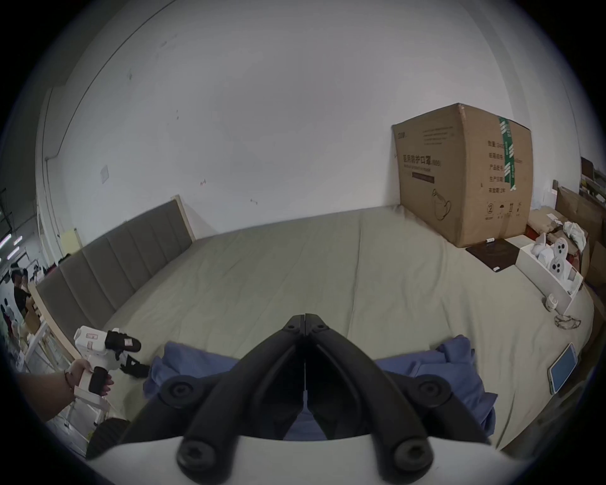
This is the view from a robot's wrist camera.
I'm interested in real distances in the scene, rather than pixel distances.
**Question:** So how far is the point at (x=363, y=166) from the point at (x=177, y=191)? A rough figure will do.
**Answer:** 131 cm

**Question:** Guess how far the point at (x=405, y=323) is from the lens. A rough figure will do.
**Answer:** 31 cm.

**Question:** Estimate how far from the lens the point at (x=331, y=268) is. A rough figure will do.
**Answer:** 56 cm from the camera.

